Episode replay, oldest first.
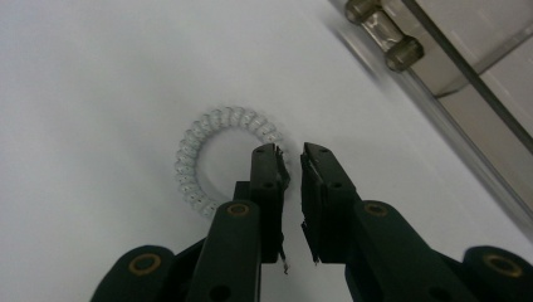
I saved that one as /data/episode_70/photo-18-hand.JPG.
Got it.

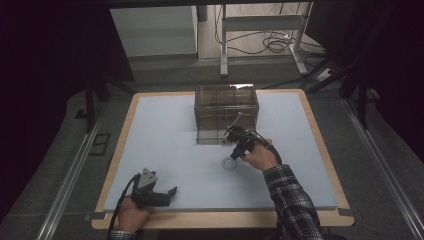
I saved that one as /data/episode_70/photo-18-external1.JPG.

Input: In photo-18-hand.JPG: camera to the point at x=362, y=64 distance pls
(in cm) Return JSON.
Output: {"estimate_cm": 12.4}
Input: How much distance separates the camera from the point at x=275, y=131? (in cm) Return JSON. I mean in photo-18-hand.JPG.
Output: {"estimate_cm": 12.7}
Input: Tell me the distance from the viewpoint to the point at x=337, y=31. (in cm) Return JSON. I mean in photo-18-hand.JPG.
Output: {"estimate_cm": 12.4}
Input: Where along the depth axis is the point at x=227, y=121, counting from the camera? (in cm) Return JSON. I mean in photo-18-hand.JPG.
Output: {"estimate_cm": 12.9}
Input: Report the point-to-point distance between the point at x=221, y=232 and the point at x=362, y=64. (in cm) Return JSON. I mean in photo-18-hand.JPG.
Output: {"estimate_cm": 10.0}
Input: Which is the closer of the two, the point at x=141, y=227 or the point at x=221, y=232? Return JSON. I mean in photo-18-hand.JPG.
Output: {"estimate": "point at x=221, y=232"}
